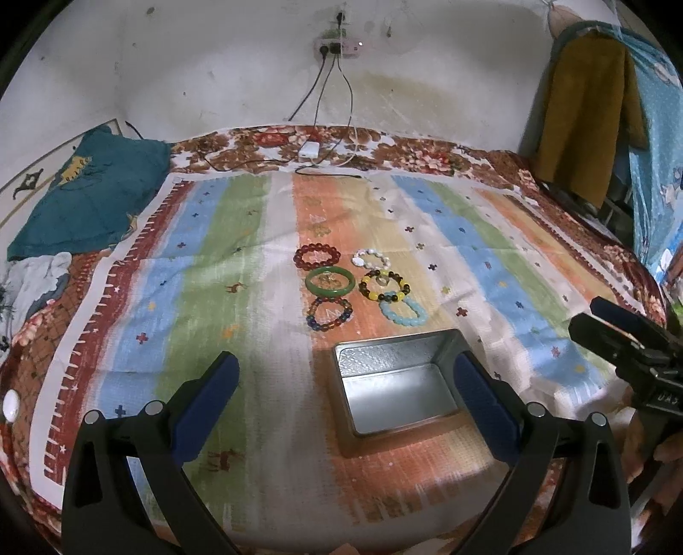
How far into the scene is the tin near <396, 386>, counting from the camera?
~27.4 cm
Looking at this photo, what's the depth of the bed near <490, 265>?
~48.7 cm
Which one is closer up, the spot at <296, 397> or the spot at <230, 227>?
the spot at <296, 397>
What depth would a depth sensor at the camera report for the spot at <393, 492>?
~18.0 cm
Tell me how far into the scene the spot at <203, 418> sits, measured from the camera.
~7.2 cm
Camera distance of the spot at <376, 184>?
~72.8 cm
